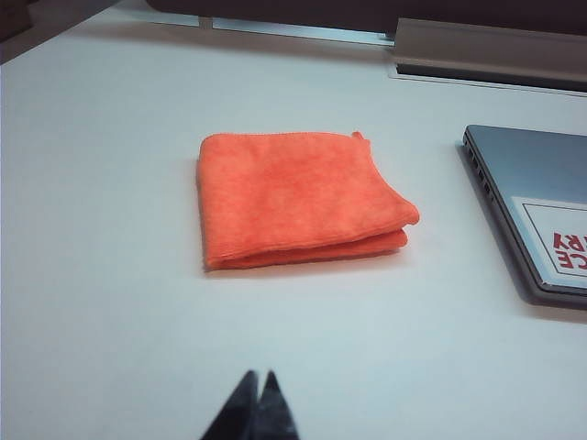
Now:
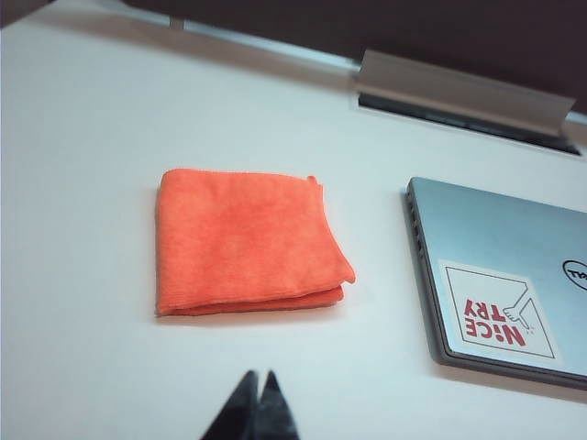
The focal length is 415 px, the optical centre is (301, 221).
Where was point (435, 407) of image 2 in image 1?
[535, 349]
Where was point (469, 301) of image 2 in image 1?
[556, 234]
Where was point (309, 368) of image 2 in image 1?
[378, 315]
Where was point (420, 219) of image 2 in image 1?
[484, 162]
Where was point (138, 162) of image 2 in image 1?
[176, 138]
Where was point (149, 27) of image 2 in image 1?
[180, 30]
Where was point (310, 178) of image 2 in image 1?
[355, 134]
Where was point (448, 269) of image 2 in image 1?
[525, 205]
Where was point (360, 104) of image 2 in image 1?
[399, 73]
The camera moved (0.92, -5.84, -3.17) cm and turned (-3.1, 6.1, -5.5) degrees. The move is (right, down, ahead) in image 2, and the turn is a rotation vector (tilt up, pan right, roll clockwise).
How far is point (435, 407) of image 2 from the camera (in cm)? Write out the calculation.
In image 1: (535, 349)
Lens distortion: small
Corrected for the turn = (535, 349) rotated by (3.1, -6.1, 5.5) degrees = (466, 337)
Disparity in y = 337 - 407 = -70 px
Pixels from centre = 337 - 221 = 116 px
Depth = (focal length * move down - pixels from centre * move ahead) / disparity = (415 * (-5.84) - 116 * (-3.17)) / (-70) = (-2423.6 - (-367.72)) / (-70) = -2055.88 / (-70) = 29.4 cm
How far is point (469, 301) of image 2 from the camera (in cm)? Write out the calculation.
In image 1: (556, 234)
Lens distortion: small
Corrected for the turn = (556, 234) rotated by (3.1, -6.1, 5.5) degrees = (497, 232)
Disparity in y = 232 - 301 = -69 px
Pixels from centre = 232 - 221 = 11 px
Depth = (focal length * move down - pixels from centre * move ahead) / disparity = (415 * (-5.84) - 11 * (-3.17)) / (-69) = (-2423.6 - (-34.87)) / (-69) = -2388.73 / (-69) = 34.6 cm
